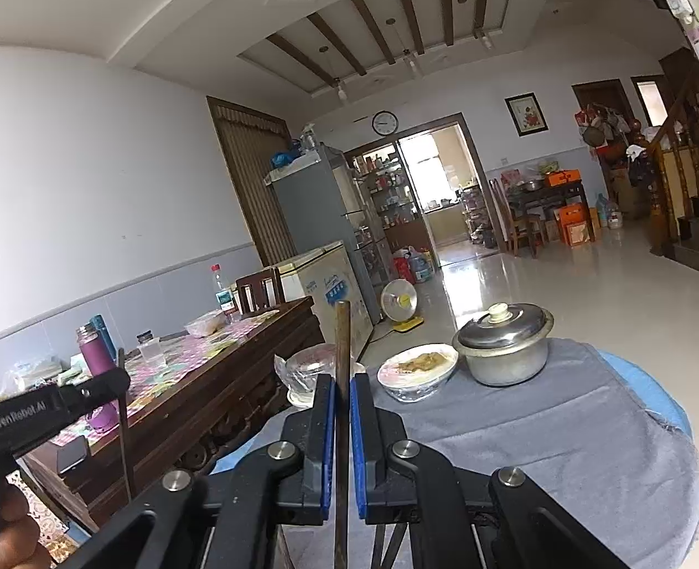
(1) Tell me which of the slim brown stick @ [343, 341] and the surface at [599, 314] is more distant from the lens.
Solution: It would be the surface at [599, 314].
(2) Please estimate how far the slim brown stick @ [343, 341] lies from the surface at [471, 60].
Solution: Best guess: 5.15 meters.
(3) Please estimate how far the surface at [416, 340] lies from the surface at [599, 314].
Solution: That's roughly 1.42 meters.
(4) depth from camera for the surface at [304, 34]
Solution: It's about 2.46 meters away.
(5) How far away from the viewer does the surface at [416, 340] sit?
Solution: Approximately 2.63 meters.
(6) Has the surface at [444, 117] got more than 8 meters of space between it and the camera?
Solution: No
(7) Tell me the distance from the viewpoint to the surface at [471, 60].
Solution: It's roughly 3.79 meters from the lens.
